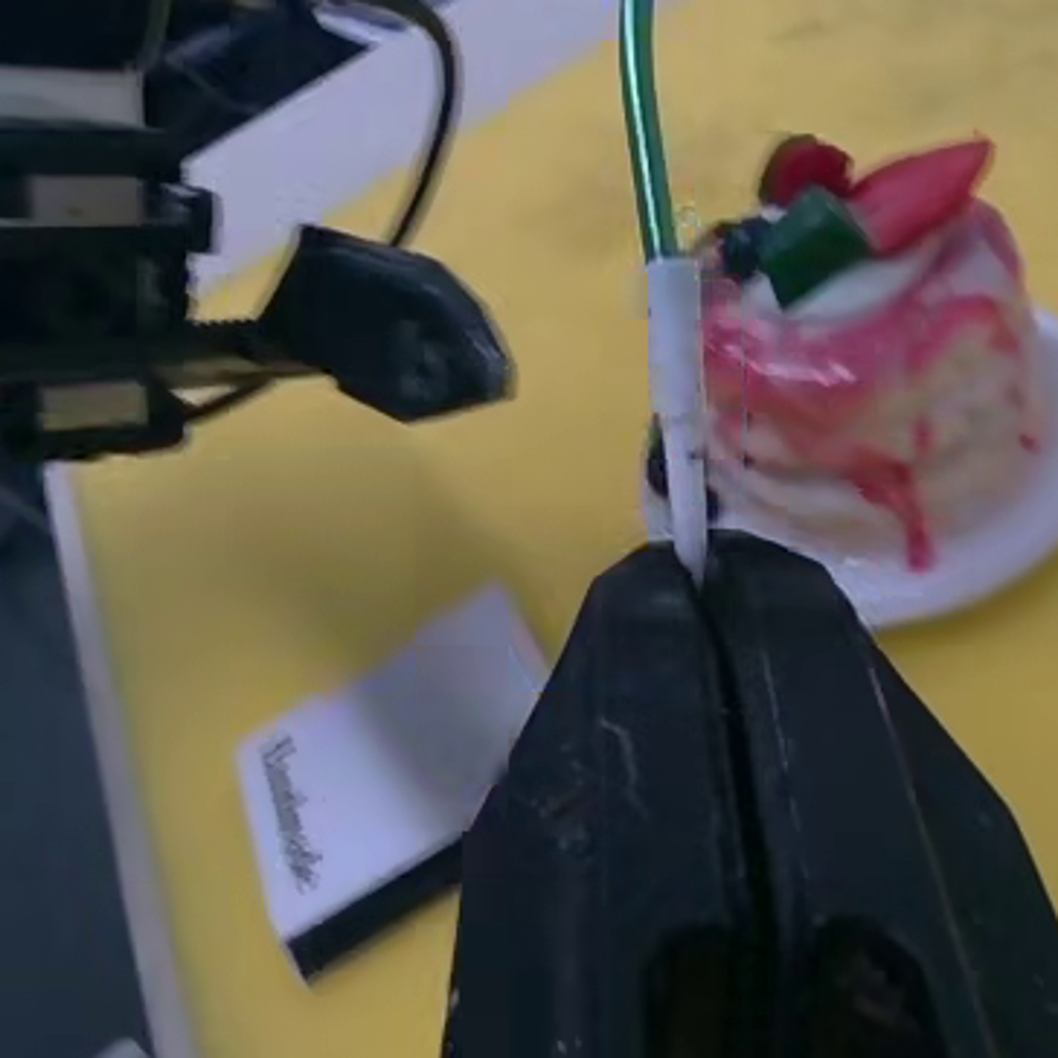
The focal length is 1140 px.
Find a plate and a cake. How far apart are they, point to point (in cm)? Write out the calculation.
Plate: pixel (980, 562), depth ≈ 25.9 cm
Cake: pixel (870, 315), depth ≈ 24.2 cm
Offset across the image ≈ 6.2 cm
Depth offset = 25.9 - 24.2 = 1.7 cm
Total distance = √(offset across the image² + depth offset²) = √(6.2² + 1.7²) = 6.4 cm
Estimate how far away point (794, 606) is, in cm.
8.1
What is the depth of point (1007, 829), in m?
0.066
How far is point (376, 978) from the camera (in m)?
0.255
